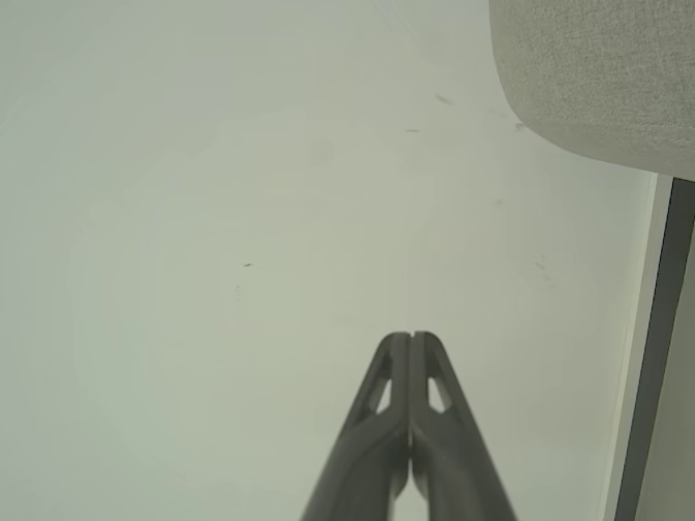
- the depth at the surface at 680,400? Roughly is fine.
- 656 mm
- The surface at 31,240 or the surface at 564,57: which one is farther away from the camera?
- the surface at 31,240
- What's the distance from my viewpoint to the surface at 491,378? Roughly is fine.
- 700 mm
